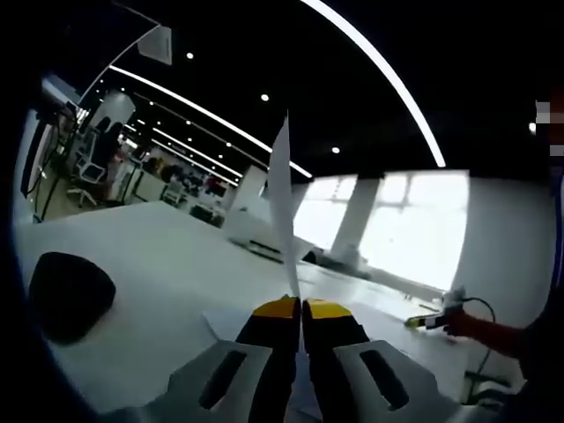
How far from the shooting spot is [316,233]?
4160 mm

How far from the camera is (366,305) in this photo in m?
0.567

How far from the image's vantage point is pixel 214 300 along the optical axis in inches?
8.40

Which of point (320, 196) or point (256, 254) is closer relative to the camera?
point (256, 254)

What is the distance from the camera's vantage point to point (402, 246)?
244.8cm

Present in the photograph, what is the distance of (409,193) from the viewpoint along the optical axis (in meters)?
2.740

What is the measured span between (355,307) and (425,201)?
106.24 inches

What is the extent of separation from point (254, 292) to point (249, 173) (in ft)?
18.266

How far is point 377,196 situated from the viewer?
3.276 metres

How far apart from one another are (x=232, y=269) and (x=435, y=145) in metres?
2.415

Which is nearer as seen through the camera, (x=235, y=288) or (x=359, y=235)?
(x=235, y=288)

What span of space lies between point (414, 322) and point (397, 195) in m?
2.954

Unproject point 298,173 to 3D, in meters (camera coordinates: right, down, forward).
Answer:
(0.010, -1.173, 5.541)

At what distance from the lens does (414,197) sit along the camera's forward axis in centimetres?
261.7

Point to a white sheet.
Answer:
[282,211]

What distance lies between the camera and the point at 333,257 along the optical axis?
282.5 cm

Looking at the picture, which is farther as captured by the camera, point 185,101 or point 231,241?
point 185,101

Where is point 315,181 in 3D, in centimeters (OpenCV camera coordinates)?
(51.0, -85.3, 522.7)
